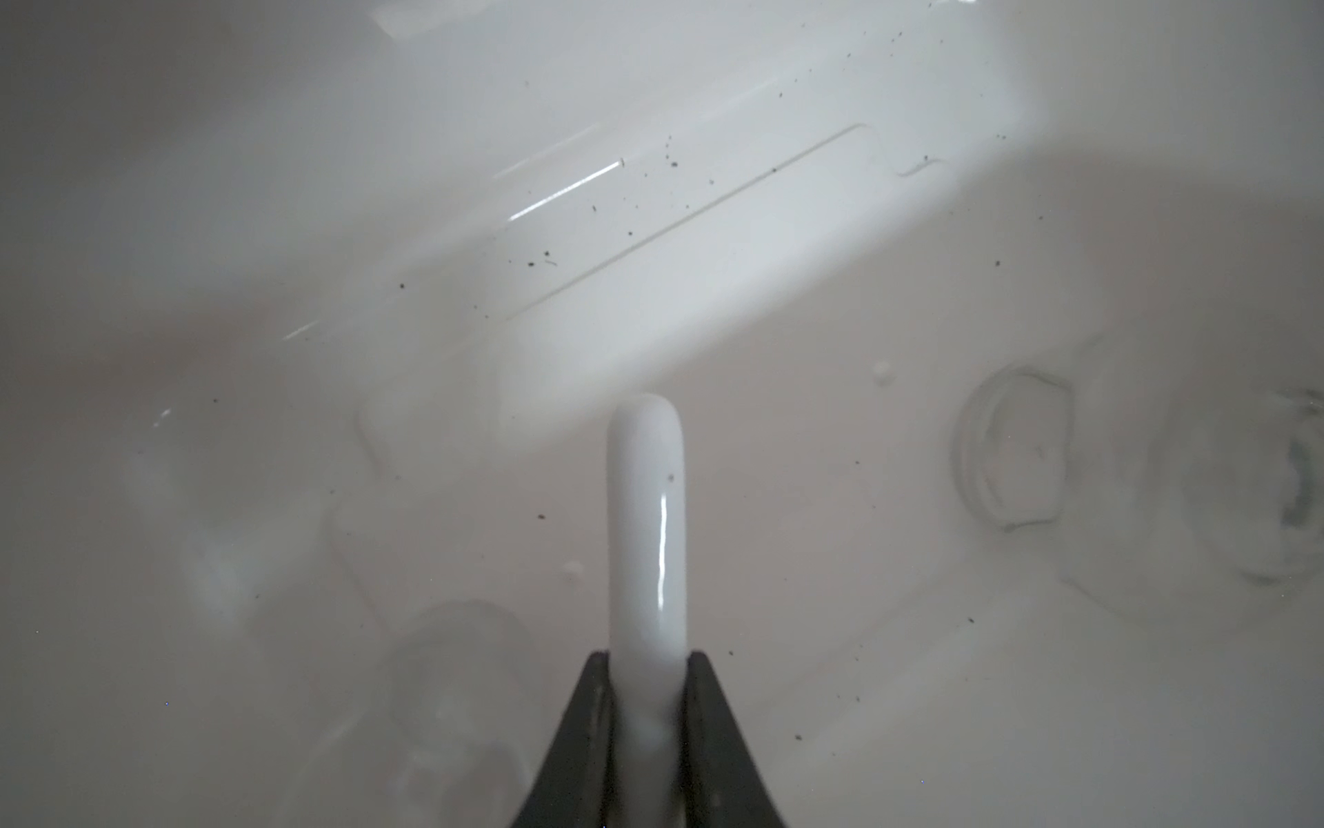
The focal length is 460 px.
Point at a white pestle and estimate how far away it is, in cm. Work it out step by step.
Location: (632, 513)
Edge pixels: (609, 611), (686, 611)
Span in pixels = 686 - 609 = 77 px
True span: about 1.3 cm
Depth = focal length * true span / span in pixels = 460 * 1.3 / 77 = 7.8 cm
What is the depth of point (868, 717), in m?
0.157
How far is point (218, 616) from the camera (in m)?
0.119
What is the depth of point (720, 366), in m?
0.139
